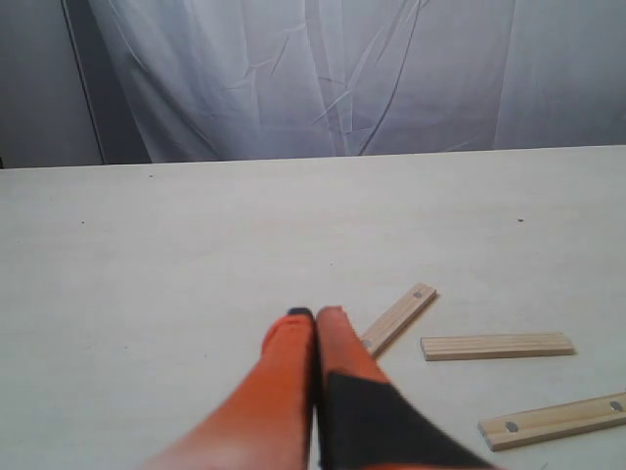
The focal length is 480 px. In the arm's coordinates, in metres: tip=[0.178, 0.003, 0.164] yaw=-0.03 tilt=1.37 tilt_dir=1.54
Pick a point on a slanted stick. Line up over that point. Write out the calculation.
Slanted stick: at (399, 318)
Going straight down, the gripper lands: below the picture
Error right in the picture ≈ 0.072 m
Error up in the picture ≈ 0.212 m
Picture right, in the arm's axes = (cos(yaw), sin(yaw)) = (cos(-0.03), sin(-0.03)) = (1.000, -0.030)
Picture up, in the arm's axes = (-sin(yaw), cos(yaw)) = (0.030, 1.000)
Move = error right × picture right + error up × picture up = 0.072 × (1.000, -0.030) + 0.212 × (0.030, 1.000) = (0.078, 0.210) m
Goal = tip + move = (0.178, 0.003) + (0.078, 0.210) = (0.256, 0.213) m
Length of the move = √(0.078² + 0.210²) = 0.224 m
Lined up to begin with (within 0.02 m)? 0.224 ≥ 0.02, so no
